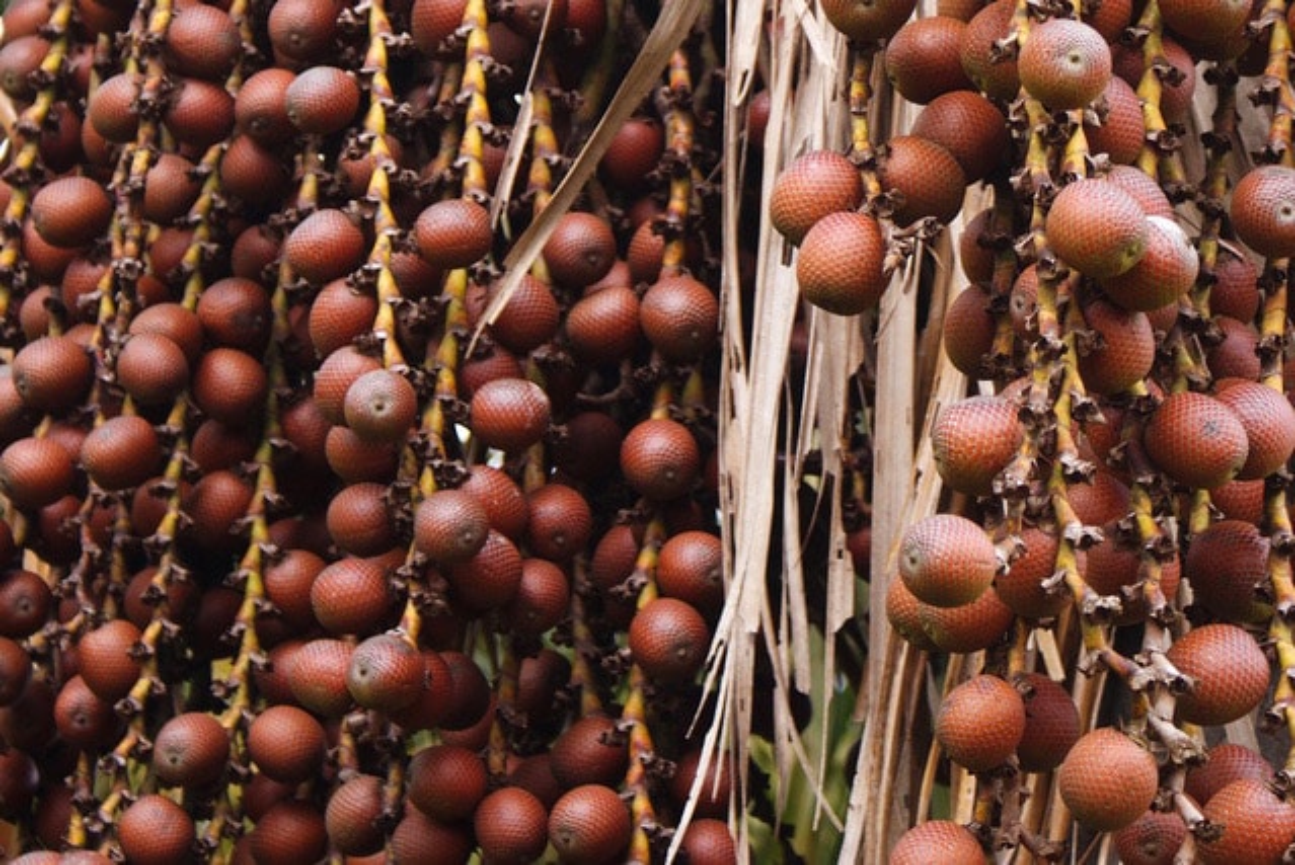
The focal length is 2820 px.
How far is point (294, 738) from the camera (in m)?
1.576
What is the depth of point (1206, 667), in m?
1.220
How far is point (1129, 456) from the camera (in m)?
1.271
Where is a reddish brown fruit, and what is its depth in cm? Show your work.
Position in the image: (844, 264)
Edges: (840, 315), (848, 211)
Span in pixels = sqrt((848 - 840)^2 + (315 - 211)^2) = 104 px
Actual span ≈ 4.8 cm
Distance from the camera = focal length * actual span / span in pixels = 2820 * 4.8 / 104 = 130.2 cm
